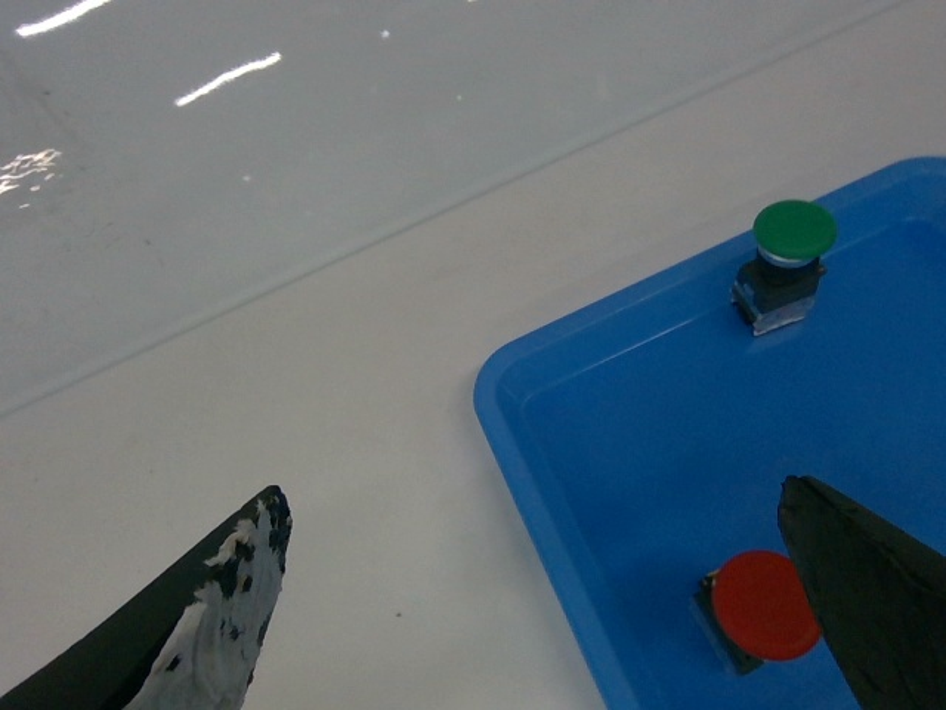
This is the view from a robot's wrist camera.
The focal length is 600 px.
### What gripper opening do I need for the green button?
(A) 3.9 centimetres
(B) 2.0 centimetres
(A)

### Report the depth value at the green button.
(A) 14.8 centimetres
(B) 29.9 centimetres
(B)

